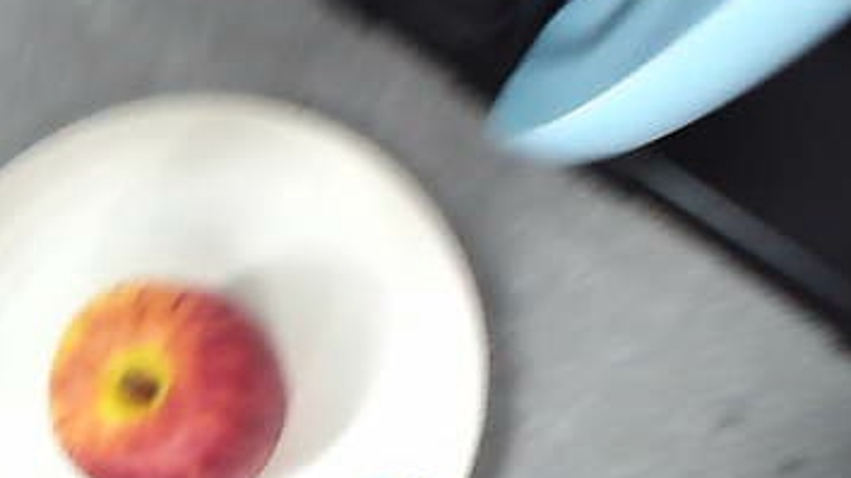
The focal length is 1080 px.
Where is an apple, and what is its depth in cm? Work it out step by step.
Pixel: (169, 402)
Edge pixels: (49, 391), (284, 391)
Span in the image = 284 - 49 = 235 px
True span ≈ 6.9 cm
Depth = focal length · true span / span in the image = 1080 · 6.9 / 235 = 31.7 cm
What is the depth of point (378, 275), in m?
0.376
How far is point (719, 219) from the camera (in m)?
0.366
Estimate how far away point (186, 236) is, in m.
0.397
